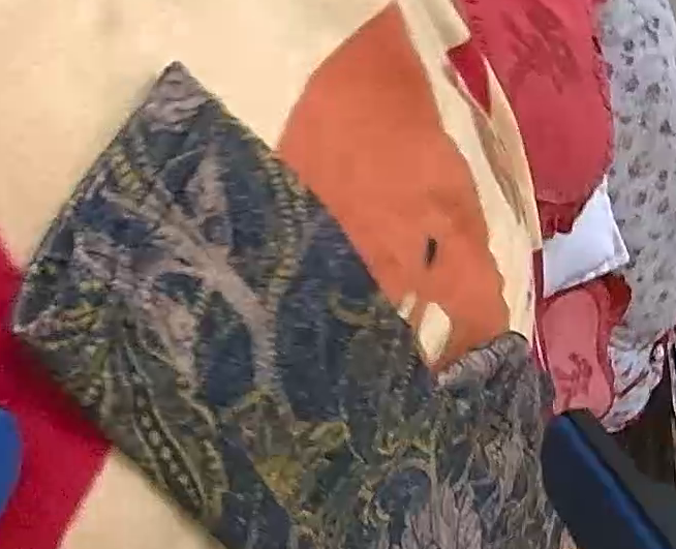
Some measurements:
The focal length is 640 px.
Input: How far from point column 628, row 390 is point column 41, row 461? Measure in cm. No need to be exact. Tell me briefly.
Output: Roughly 139 centimeters in a straight line.
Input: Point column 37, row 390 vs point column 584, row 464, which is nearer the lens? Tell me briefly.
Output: Point column 584, row 464 is closer.
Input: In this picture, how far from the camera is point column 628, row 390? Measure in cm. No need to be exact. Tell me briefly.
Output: Roughly 129 centimeters.
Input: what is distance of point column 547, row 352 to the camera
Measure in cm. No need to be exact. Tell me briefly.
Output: About 104 centimeters.
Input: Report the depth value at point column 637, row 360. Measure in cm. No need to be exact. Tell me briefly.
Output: The camera is 125 centimeters from point column 637, row 360.
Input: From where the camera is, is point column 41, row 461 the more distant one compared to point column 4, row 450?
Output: yes
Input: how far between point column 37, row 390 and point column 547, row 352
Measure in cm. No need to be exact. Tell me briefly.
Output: ~101 centimeters
